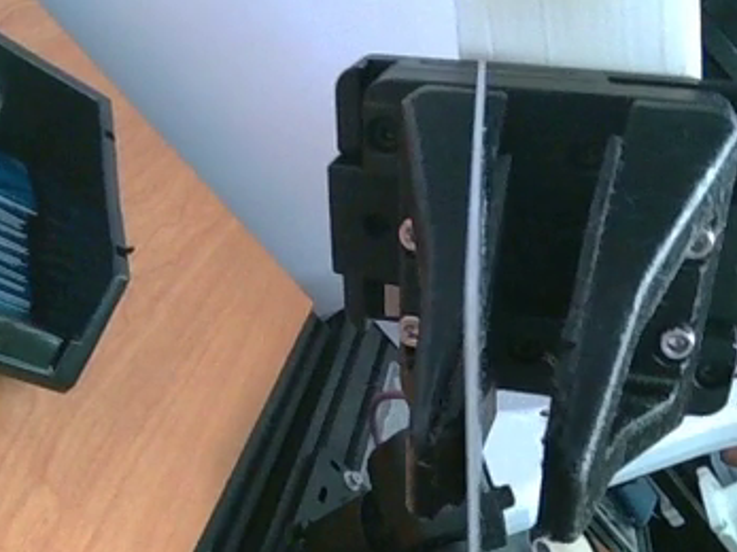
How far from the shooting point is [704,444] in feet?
1.46

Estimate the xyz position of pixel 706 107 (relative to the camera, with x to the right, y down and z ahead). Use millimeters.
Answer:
(60, -30, 145)

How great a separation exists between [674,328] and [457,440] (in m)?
0.06

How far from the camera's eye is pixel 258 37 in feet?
2.35

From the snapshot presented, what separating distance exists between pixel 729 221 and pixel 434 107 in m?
0.07

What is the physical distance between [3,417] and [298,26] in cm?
41.0

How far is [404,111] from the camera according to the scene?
0.500 ft

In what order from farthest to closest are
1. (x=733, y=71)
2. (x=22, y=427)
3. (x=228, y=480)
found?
(x=228, y=480) > (x=22, y=427) > (x=733, y=71)

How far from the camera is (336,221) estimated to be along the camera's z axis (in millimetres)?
193

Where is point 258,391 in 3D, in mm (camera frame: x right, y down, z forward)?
(-79, 84, 611)

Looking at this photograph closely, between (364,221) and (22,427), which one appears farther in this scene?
(22,427)

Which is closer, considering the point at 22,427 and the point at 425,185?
the point at 425,185

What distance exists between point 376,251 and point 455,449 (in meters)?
0.09

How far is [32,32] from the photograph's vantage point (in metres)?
0.65

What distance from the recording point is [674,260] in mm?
129

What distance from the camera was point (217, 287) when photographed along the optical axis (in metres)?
0.65

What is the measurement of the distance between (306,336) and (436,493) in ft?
1.98

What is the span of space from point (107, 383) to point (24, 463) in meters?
0.08

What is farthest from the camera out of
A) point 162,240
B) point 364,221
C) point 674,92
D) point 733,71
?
point 162,240

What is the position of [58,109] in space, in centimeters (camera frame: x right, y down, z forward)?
(-18.0, -9.7, 51.4)

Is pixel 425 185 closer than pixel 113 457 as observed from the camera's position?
Yes

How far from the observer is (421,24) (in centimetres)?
69.1

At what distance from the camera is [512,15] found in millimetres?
181
